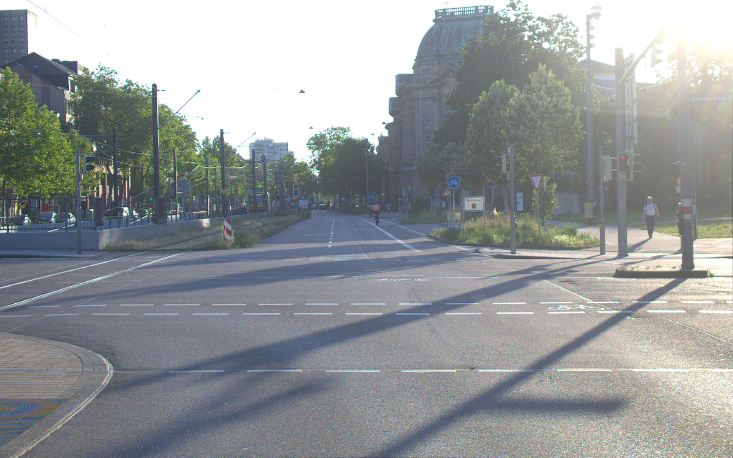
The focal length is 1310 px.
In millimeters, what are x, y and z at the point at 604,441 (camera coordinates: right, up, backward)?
(1569, -1404, -8515)

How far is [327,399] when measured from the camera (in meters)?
10.3

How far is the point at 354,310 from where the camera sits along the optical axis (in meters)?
19.1

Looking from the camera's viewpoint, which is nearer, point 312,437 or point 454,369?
point 312,437

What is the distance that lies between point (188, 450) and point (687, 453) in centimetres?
311

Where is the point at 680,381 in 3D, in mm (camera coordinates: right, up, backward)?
(2757, -1360, -11391)

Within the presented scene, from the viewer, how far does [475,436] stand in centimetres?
873

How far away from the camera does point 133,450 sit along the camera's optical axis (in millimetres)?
8120

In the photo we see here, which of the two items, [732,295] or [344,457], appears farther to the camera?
[732,295]

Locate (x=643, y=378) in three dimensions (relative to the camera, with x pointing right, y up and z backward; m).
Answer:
(2.47, -1.35, -11.55)

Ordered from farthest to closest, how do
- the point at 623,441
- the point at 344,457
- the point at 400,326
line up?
1. the point at 400,326
2. the point at 623,441
3. the point at 344,457

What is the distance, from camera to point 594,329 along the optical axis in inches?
631

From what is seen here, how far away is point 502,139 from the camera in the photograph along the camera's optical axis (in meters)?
69.4

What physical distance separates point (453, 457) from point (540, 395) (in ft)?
8.97

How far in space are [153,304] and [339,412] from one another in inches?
425

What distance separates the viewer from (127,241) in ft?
151

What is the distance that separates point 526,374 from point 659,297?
9741 mm

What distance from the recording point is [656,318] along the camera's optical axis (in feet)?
57.2

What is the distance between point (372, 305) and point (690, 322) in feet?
16.6

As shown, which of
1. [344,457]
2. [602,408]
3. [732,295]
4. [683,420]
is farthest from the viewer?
[732,295]

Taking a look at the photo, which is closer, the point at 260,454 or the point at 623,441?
the point at 260,454

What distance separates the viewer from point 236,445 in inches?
334

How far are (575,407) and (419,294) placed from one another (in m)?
12.2
